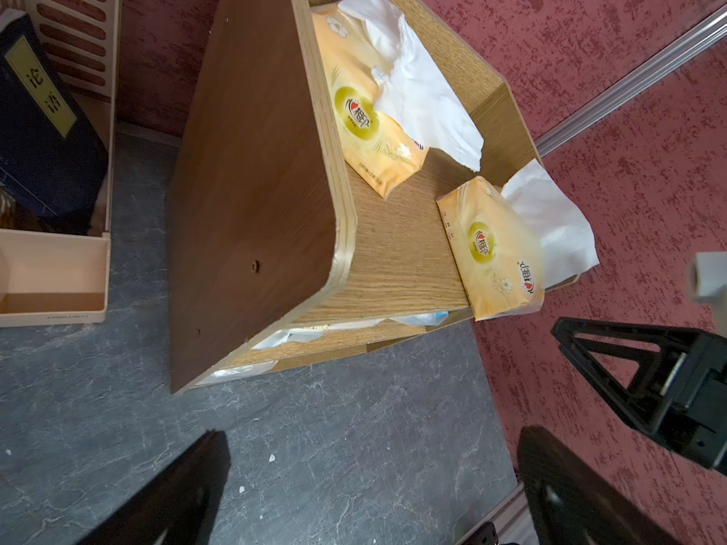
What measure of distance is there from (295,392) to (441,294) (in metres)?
0.33

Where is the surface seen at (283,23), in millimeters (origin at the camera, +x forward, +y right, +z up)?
(156, -41, 118)

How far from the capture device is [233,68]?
220mm

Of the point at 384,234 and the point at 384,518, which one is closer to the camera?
the point at 384,234

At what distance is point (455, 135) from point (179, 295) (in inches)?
13.45

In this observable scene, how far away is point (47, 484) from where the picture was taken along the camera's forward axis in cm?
31.7

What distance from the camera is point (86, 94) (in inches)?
17.71

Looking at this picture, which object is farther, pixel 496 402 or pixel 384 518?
pixel 496 402

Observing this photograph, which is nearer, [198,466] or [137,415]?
[198,466]

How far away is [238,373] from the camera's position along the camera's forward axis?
383 mm

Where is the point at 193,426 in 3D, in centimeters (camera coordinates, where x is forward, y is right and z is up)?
(40.2, -21.7, -18.4)

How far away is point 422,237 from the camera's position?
0.29 metres

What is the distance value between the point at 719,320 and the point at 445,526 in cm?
56.0

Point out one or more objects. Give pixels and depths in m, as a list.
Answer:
- dark blue booklet (21, 123): 0.302 m

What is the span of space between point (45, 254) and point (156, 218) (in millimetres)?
144

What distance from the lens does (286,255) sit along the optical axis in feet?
0.49

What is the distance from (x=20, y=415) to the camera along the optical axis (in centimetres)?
32.3

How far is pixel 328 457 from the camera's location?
0.49 m
